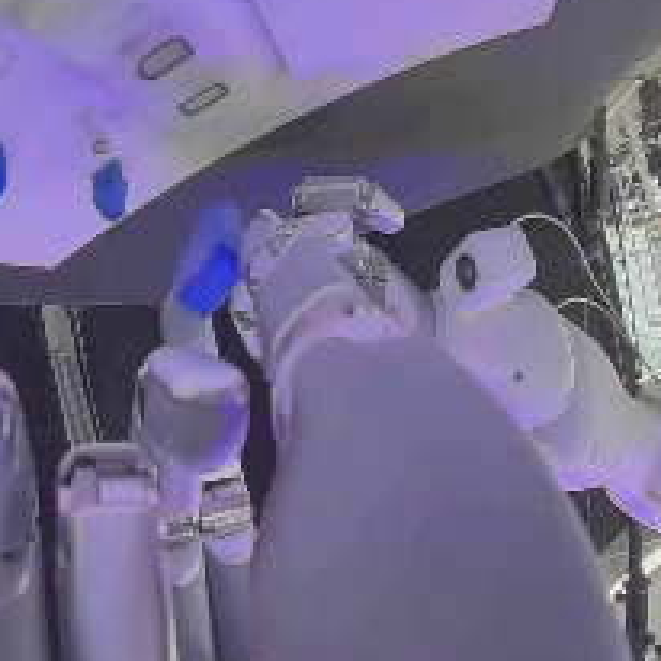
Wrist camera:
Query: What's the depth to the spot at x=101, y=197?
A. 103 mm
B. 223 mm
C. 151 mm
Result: B. 223 mm
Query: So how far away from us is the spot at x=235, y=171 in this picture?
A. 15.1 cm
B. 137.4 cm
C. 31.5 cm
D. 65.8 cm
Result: C. 31.5 cm
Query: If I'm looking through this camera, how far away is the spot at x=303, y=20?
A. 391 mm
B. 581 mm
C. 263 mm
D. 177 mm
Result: D. 177 mm
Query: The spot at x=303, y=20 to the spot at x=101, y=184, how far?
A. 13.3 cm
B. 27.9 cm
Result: A. 13.3 cm
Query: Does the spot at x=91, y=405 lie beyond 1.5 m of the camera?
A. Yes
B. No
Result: B. No
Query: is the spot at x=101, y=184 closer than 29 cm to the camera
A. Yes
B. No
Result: A. Yes
